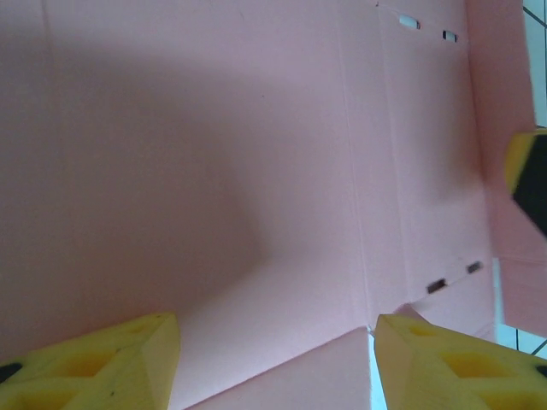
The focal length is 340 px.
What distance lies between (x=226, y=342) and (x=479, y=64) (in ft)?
0.712

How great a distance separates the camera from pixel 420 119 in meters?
0.177

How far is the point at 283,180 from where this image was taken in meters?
0.152

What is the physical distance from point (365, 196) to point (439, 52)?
99 mm

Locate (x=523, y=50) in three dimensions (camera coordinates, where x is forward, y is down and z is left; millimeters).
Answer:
(191, -89, -143)

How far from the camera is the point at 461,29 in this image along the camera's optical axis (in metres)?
0.206

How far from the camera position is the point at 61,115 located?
0.351 ft

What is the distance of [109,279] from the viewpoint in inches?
4.43

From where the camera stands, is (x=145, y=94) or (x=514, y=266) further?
(x=514, y=266)

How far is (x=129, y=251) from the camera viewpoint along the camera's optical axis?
115mm

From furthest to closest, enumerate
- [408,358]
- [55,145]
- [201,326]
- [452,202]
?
1. [452,202]
2. [201,326]
3. [55,145]
4. [408,358]

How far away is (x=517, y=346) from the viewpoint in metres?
0.269

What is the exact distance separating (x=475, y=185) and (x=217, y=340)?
19.2 cm

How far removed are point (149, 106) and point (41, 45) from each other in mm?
35

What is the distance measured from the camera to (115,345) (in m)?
0.072

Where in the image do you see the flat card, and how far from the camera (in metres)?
[213,171], 0.131 metres

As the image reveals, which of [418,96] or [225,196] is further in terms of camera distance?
[418,96]

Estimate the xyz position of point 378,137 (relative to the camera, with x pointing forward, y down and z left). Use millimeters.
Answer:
(157, -32, -49)
